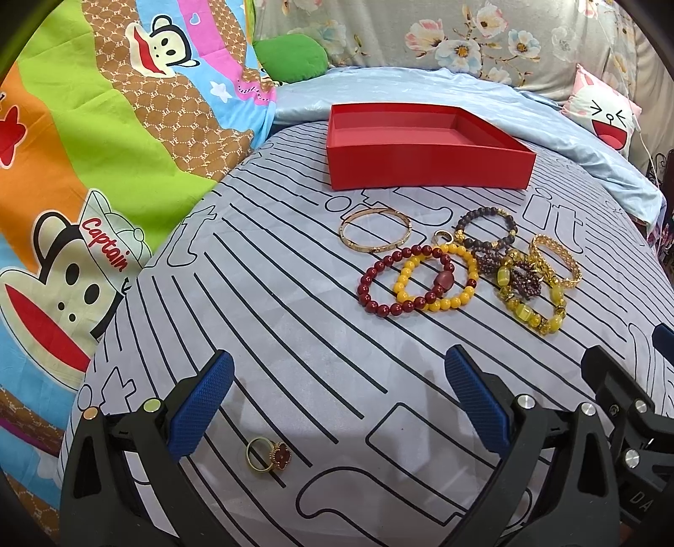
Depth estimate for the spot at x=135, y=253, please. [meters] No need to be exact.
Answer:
0.24
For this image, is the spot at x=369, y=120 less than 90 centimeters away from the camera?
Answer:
Yes.
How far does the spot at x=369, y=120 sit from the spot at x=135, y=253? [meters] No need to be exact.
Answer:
0.42
